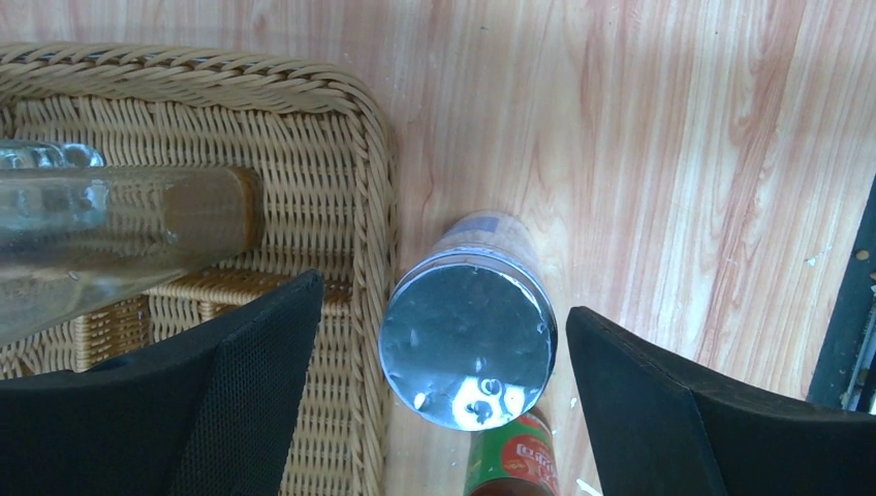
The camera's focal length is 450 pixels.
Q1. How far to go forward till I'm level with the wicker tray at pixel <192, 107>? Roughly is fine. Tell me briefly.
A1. Around 17 cm forward.

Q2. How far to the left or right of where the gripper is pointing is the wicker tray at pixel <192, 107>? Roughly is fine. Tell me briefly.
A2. Approximately 17 cm to the left.

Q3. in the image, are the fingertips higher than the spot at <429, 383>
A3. Yes.

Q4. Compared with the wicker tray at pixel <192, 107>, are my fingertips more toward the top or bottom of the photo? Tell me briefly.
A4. The fingertips are closer to the bottom edge than the wicker tray at pixel <192, 107>.

